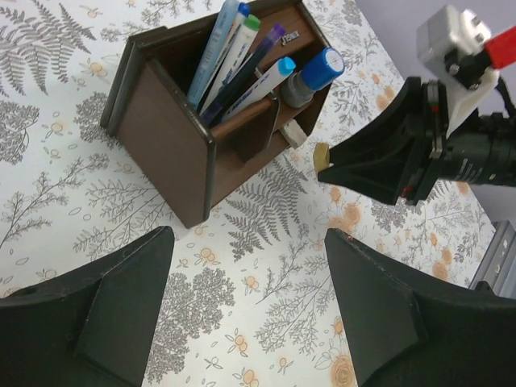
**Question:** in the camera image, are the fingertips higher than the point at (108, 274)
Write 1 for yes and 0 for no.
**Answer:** 1.

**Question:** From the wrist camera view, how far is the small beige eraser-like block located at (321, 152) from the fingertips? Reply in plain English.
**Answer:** About 7.9 in from the small beige eraser-like block located at (321, 152).

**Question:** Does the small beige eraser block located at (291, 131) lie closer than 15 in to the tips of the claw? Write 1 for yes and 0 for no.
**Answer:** 1

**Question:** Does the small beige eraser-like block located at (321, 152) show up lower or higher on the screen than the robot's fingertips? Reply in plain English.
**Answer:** The small beige eraser-like block located at (321, 152) is higher in the picture.

